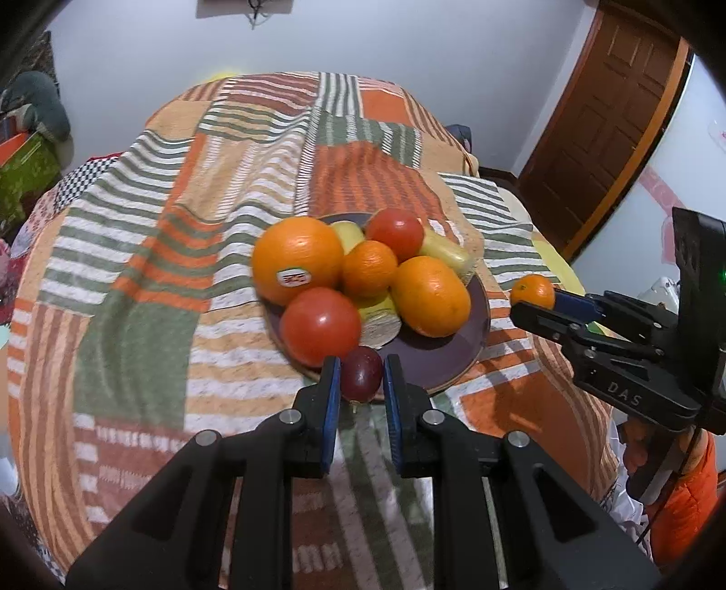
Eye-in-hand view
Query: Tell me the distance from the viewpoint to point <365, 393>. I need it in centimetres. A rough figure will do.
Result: It's 12 centimetres away.
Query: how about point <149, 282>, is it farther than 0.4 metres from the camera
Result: no
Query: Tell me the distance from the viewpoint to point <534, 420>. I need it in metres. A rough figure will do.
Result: Roughly 0.18 metres from the viewpoint.
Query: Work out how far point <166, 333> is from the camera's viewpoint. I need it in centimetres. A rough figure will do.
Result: Around 17 centimetres.
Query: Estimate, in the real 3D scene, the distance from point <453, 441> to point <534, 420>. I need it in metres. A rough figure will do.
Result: Approximately 0.17 metres.
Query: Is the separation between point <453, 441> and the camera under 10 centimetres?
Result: yes
